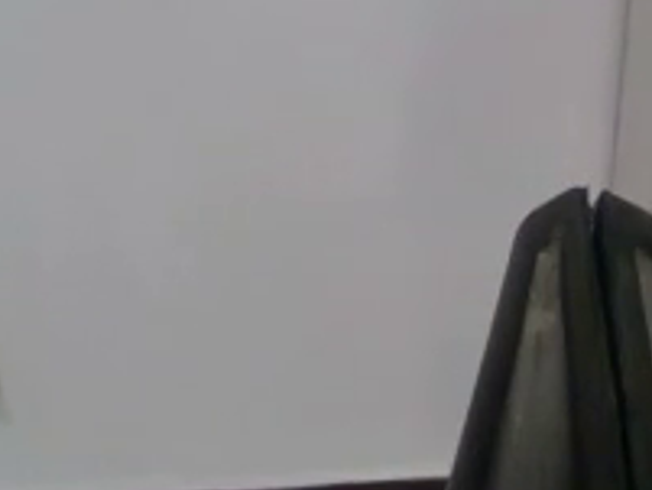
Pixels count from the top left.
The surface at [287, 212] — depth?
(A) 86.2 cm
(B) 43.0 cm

A

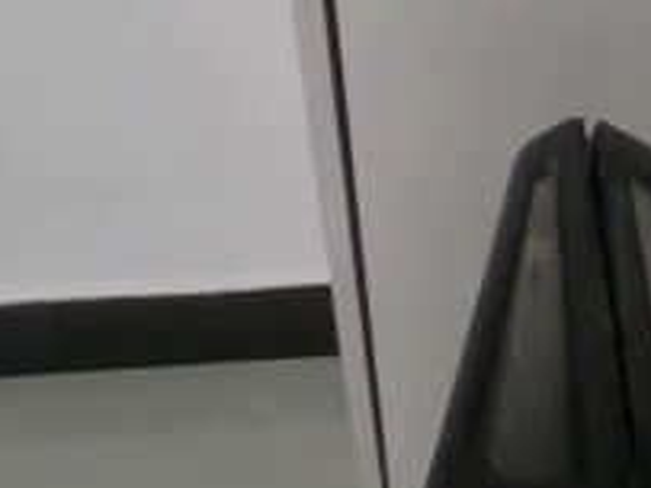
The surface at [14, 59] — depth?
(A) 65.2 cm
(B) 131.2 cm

A

